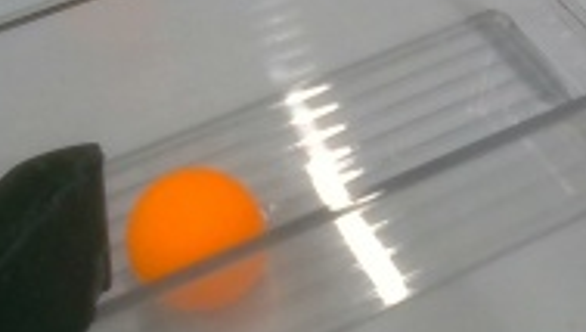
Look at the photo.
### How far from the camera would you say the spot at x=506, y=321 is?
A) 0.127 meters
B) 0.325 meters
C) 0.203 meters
C)

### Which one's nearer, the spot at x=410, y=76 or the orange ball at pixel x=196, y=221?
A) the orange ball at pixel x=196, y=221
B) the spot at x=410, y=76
A)

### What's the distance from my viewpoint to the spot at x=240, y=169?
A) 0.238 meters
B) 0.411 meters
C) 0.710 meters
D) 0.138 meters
A)

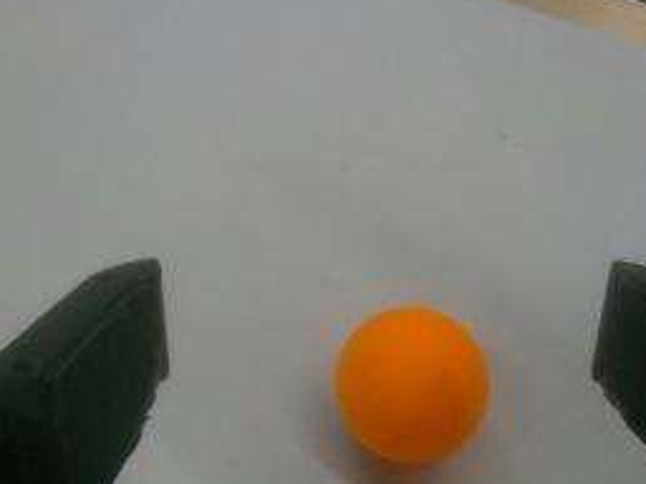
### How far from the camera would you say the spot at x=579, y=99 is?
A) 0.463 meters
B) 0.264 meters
B)

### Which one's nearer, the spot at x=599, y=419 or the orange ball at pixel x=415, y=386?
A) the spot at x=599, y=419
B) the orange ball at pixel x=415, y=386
B)

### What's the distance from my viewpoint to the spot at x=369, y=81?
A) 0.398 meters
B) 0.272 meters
B)

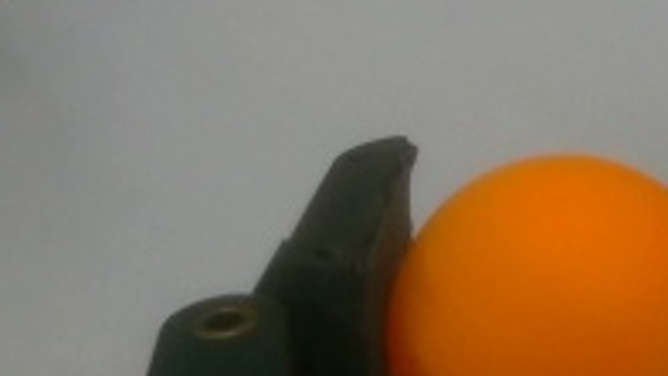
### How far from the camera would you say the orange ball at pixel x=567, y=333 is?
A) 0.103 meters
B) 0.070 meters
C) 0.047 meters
B)

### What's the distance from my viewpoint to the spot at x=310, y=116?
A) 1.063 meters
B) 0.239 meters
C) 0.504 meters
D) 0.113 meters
B)

